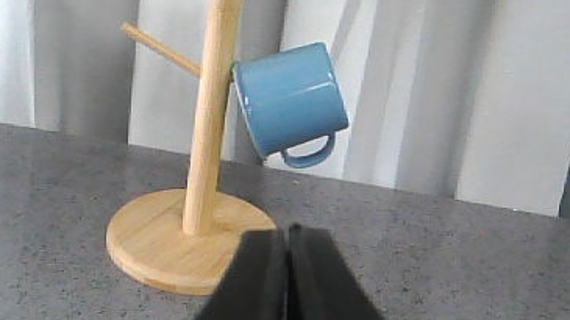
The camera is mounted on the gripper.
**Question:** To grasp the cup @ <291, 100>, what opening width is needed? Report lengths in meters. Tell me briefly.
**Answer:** Best guess: 0.069 meters.

